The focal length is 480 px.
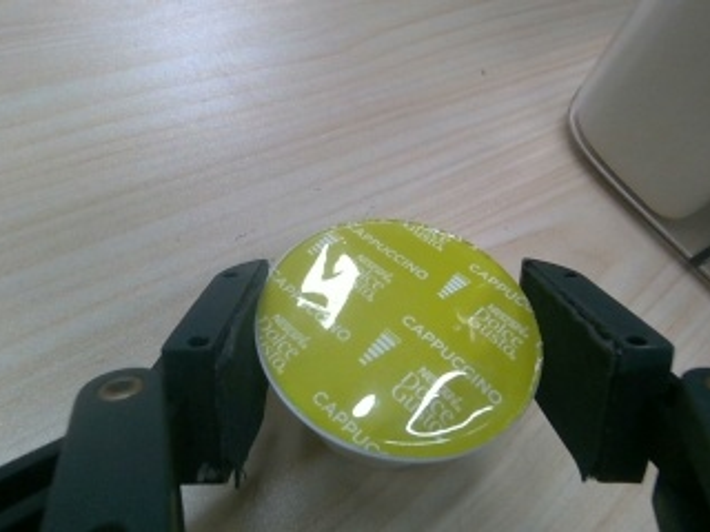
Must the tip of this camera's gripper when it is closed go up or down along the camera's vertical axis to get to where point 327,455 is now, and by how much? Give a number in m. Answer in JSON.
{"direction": "down", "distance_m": 0.037}

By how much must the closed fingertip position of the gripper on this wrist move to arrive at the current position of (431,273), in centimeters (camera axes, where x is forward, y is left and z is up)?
(-2.5, -0.6, 0.6)

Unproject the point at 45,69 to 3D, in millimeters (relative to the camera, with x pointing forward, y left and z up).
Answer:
(158, 103, 66)

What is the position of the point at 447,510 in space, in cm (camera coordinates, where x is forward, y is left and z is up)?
(11.3, -2.2, -5.8)

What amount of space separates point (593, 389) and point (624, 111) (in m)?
0.12

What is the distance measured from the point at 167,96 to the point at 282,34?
0.06m

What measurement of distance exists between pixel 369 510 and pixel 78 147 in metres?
0.13

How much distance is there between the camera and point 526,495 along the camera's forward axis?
12.0 centimetres

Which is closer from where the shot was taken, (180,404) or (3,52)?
(180,404)

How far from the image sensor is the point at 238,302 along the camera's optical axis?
0.08m

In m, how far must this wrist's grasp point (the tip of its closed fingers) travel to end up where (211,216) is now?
0.06

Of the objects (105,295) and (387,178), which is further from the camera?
(387,178)

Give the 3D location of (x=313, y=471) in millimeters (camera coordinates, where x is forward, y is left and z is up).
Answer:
(111, 10, -48)

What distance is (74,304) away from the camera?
122 mm

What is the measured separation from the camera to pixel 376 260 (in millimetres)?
89

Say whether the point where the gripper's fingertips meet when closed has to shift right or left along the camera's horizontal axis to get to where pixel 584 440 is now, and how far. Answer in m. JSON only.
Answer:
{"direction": "right", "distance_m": 0.028}

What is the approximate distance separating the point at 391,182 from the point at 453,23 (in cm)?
10.6

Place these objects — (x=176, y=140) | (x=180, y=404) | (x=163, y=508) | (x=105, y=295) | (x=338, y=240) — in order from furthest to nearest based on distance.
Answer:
1. (x=176, y=140)
2. (x=105, y=295)
3. (x=338, y=240)
4. (x=180, y=404)
5. (x=163, y=508)

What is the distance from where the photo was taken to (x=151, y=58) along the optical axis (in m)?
0.17

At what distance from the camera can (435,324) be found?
0.269ft

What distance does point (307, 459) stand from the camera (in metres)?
0.11

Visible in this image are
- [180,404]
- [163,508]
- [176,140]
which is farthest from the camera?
[176,140]

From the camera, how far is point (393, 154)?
0.17 m

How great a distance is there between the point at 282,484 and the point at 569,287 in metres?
0.07

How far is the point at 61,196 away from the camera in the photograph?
0.14 meters

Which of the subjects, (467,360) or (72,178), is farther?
(72,178)

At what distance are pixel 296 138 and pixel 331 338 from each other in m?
0.10
